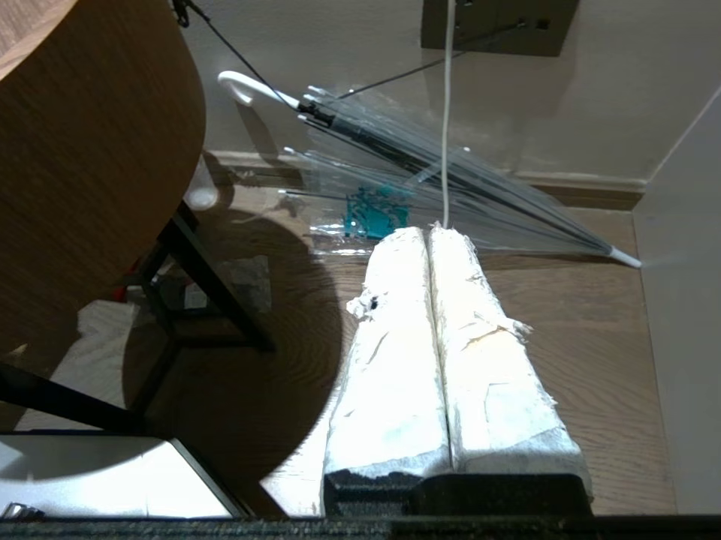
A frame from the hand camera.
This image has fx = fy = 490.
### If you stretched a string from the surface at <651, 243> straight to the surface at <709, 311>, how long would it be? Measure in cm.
18.7cm

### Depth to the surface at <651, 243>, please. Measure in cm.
72.4cm

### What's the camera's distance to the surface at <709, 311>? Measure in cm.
56.3cm

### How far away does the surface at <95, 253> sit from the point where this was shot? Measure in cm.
32.2cm

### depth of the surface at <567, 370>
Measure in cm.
69.6cm

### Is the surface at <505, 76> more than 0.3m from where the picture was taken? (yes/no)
Yes

